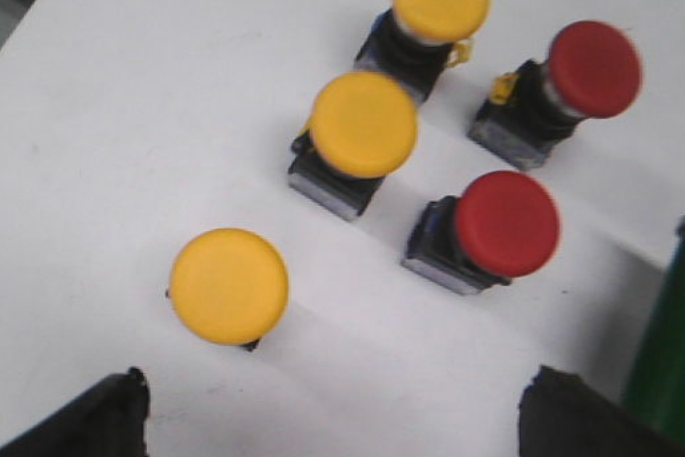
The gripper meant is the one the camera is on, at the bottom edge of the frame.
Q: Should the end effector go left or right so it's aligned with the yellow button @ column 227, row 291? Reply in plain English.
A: Left.
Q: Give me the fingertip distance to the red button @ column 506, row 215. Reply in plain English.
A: The red button @ column 506, row 215 is 14.0 centimeters away.
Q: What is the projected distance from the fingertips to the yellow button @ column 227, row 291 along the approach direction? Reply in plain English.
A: Around 9.7 centimeters forward.
